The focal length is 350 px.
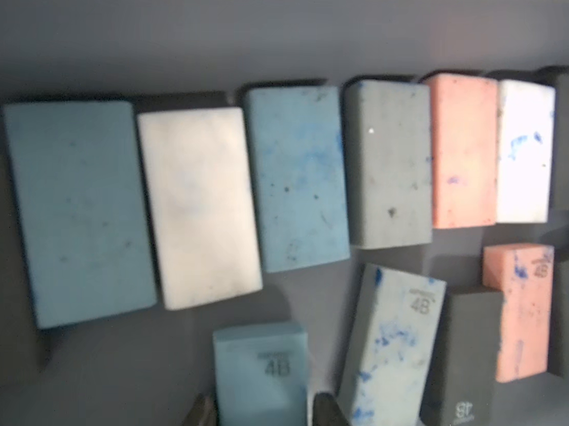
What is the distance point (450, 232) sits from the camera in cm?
12.2

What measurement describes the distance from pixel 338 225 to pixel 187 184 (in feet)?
0.14

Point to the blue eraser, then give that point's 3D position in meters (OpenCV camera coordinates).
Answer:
(261,415), at (-0.006, 0.047, 0.084)

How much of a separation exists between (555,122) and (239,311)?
0.406ft

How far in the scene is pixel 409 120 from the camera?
0.10 metres

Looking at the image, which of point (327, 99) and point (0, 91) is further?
point (327, 99)

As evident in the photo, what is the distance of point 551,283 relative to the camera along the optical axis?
13.2cm

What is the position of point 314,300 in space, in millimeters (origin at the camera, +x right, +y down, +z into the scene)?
(9, 25, 106)

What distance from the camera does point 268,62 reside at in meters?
0.08

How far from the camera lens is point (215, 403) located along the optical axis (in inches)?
3.54

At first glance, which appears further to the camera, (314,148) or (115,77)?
(314,148)

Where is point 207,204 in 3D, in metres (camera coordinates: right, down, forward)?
(-0.018, -0.002, 0.081)

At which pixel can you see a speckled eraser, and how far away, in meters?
(392, 346), 0.103 meters

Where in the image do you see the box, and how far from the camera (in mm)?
[76, 405], 81 mm

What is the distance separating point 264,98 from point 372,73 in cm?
3.2

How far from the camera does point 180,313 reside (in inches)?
3.54

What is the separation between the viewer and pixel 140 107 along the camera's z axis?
0.259ft

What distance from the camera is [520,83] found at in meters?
0.12

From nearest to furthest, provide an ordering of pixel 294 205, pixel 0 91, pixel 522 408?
pixel 0 91, pixel 294 205, pixel 522 408

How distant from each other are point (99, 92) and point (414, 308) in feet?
0.33
